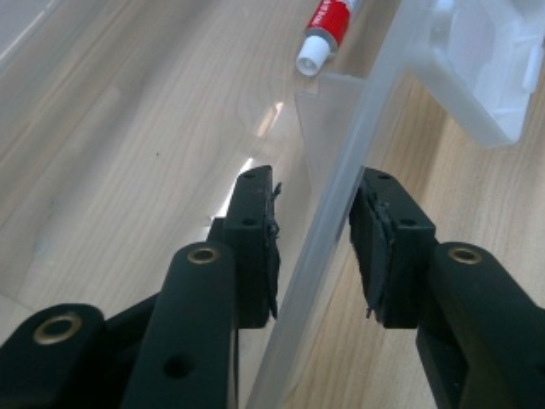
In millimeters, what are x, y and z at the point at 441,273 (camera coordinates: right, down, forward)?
(31, 13, 67)

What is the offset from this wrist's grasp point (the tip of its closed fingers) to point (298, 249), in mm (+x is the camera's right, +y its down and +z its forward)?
(-2, 19, 62)

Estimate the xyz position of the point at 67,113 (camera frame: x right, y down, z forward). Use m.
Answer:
(-0.126, -0.056, 0.232)

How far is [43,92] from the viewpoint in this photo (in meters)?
0.243

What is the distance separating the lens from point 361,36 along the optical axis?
0.220 metres

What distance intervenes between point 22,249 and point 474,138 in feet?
0.713

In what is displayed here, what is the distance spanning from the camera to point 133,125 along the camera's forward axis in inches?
8.64

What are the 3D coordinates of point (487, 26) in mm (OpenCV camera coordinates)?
(74, -61, 123)

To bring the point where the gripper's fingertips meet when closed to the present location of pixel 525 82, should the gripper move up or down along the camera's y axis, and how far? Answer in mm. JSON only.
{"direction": "up", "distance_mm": 46}

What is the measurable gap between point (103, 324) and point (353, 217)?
0.066m

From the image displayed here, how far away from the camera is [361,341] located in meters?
0.153

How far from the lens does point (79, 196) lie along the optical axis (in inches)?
8.09

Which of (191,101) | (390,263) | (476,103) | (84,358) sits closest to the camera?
(84,358)

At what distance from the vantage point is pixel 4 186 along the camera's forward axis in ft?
0.711

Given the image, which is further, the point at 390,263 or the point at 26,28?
the point at 26,28

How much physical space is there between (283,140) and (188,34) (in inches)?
4.22

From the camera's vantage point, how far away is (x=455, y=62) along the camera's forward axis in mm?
90

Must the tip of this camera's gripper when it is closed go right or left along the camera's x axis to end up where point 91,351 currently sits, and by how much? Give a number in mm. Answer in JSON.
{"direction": "left", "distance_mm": 42}

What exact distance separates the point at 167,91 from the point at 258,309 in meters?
0.182

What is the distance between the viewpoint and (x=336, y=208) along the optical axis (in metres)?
0.084

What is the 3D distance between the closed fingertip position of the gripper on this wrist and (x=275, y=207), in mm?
74

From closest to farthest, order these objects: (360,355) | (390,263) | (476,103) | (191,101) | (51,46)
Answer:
(390,263)
(476,103)
(360,355)
(191,101)
(51,46)

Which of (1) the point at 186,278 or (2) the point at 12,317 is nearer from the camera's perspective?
(1) the point at 186,278

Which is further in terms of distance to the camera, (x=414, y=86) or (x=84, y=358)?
(x=414, y=86)

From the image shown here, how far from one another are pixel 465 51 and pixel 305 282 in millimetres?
75

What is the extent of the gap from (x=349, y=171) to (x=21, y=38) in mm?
292

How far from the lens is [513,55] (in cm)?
13.3
